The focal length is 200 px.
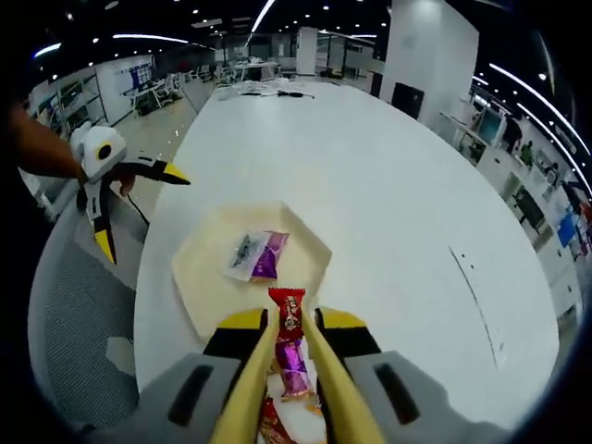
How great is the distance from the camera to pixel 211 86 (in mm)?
4110

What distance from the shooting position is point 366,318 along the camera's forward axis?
0.23m

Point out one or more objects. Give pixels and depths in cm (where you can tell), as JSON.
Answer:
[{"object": "grey mesh chair", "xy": [74, 324]}, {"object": "purple wrapper", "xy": [290, 362], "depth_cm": 17.8}, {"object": "cream hexagonal tray", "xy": [199, 277], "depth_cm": 25.1}, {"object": "white bench", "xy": [397, 213], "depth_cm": 35.4}, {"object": "red-wrapped candy", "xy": [288, 310], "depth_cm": 12.2}]

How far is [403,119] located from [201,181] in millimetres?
1027

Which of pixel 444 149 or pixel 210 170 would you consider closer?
pixel 210 170

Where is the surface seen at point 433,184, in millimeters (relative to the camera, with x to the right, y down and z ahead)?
(393, -112, 436)

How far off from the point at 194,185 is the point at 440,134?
287.3 cm

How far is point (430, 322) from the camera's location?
212mm

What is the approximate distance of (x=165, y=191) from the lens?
1.230 ft

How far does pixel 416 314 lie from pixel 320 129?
0.58m

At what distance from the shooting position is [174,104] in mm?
3967

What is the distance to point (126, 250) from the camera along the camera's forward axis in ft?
0.87

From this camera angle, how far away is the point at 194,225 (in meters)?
0.32

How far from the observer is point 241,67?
12.468 ft

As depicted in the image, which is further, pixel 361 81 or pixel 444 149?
pixel 361 81

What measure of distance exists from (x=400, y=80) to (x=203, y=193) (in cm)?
312.8

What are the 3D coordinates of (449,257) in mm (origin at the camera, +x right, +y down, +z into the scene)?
(302, 65, 286)

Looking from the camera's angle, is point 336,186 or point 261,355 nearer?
point 261,355
